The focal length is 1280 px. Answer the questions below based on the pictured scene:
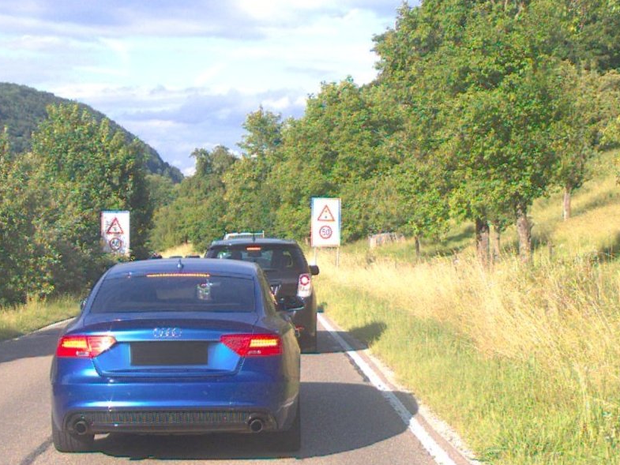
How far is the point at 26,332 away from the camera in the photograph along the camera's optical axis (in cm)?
2573

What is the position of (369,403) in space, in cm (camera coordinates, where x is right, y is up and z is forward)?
(57, -157, 1232)

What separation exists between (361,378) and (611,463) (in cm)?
666

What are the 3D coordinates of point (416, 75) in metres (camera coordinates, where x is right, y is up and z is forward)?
(2.83, 3.98, 34.01)

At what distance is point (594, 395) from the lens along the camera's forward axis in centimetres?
974

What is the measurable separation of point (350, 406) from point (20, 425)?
3167mm

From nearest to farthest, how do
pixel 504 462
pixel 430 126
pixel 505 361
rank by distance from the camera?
pixel 504 462 < pixel 505 361 < pixel 430 126

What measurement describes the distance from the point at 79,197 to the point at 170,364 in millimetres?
53223

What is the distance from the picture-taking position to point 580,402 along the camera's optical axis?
10.4 m

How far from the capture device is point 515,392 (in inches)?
468

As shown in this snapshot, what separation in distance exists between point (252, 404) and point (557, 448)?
2248mm

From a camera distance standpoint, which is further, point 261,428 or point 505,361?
point 505,361

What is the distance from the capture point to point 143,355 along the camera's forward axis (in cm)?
851

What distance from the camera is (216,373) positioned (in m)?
8.47

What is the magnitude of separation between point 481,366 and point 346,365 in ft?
9.63

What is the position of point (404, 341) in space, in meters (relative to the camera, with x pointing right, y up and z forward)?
(1.36, -1.50, 18.40)

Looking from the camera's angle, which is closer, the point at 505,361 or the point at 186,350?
the point at 186,350

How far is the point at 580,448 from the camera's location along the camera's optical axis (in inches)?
357

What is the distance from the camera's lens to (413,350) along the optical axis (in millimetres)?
17237

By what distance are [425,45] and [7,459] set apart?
25532 millimetres

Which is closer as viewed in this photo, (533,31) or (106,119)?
(533,31)

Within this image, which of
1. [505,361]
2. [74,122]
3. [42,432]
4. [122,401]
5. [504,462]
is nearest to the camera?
[122,401]

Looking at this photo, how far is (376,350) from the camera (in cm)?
1827
